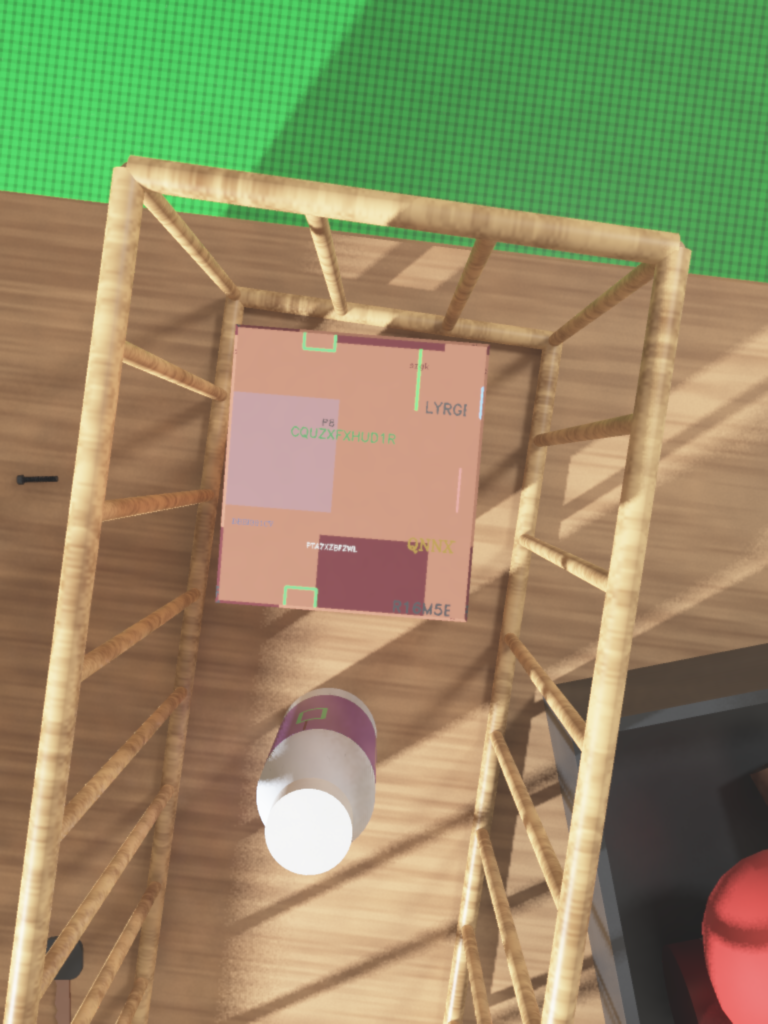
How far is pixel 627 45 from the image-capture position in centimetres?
129.5

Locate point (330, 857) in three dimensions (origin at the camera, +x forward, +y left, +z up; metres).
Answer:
(0.355, 0.018, -0.119)

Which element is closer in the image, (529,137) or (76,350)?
(76,350)

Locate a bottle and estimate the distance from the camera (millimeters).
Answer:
(319, 780), 365 millimeters

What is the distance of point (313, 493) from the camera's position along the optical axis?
0.832 ft

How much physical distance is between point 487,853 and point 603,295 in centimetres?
24.1

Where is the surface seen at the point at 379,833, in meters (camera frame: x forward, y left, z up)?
(0.485, 0.002, -0.151)

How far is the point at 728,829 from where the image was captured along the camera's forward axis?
0.482 meters

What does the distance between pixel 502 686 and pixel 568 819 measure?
69mm

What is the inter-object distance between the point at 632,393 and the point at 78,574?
0.291m

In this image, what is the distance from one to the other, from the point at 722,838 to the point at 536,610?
0.138 metres

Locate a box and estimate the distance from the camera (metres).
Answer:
[352, 473], 0.253 metres

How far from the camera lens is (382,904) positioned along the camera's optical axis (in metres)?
0.486

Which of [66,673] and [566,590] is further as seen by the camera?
[566,590]

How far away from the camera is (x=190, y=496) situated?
16.22 inches

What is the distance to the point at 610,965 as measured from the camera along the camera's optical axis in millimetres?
426

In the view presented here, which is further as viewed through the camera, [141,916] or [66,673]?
[141,916]

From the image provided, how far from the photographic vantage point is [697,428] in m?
0.477

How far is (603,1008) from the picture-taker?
484 mm
